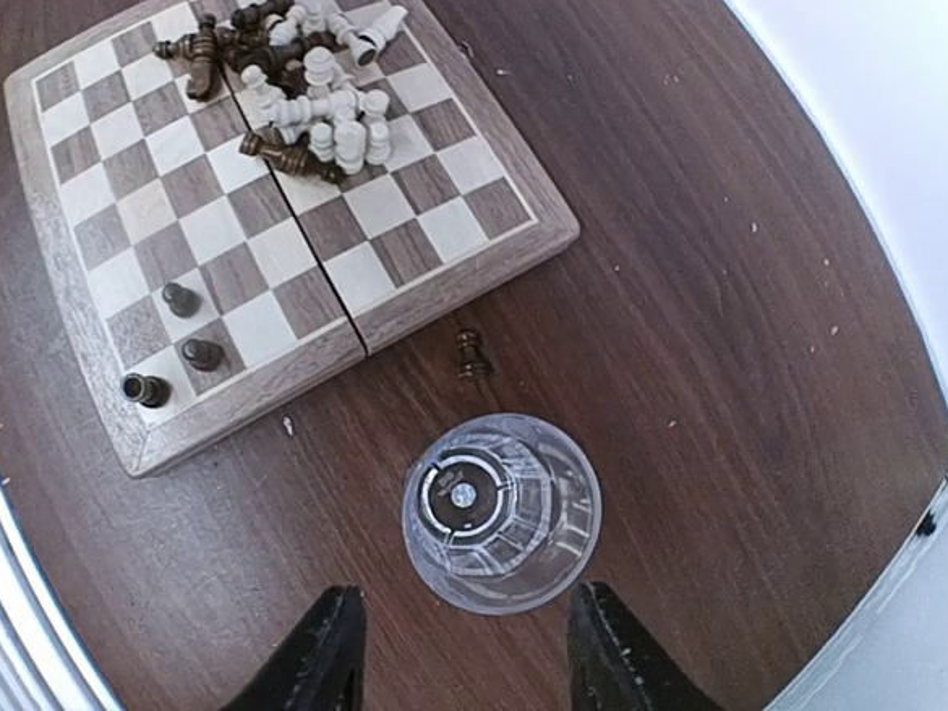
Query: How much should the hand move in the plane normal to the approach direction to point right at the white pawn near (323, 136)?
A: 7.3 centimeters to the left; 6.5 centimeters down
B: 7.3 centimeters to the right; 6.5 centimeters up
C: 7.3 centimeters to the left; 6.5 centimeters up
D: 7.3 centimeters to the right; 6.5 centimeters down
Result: C
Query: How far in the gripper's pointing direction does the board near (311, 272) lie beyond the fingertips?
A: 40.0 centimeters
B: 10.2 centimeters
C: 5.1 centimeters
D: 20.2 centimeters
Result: D
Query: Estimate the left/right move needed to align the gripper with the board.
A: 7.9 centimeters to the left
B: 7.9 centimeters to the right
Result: A
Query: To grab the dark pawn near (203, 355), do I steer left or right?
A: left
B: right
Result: A
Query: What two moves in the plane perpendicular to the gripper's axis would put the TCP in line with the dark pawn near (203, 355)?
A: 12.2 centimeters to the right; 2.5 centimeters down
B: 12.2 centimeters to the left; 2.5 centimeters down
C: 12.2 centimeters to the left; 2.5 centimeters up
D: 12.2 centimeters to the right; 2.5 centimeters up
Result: B
